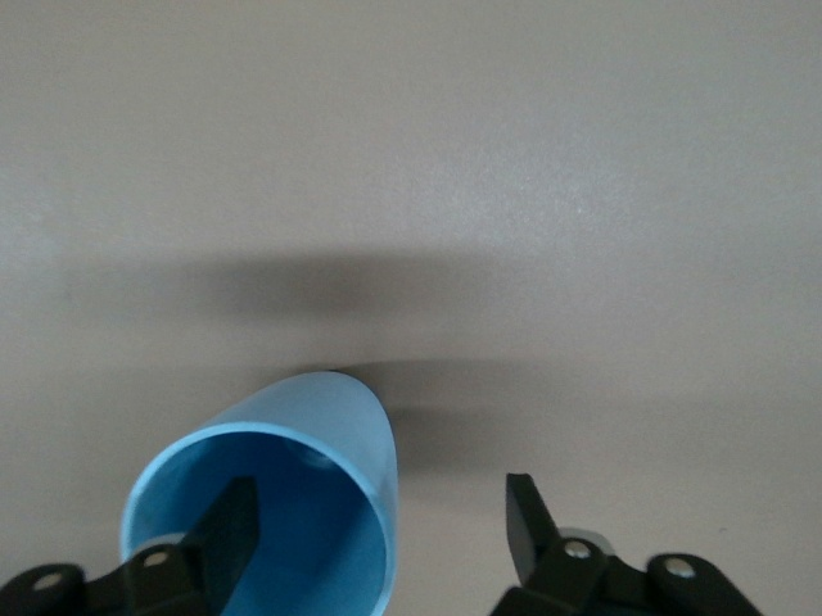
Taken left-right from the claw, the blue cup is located 18 millimetres left.
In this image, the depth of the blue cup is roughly 138 millimetres.
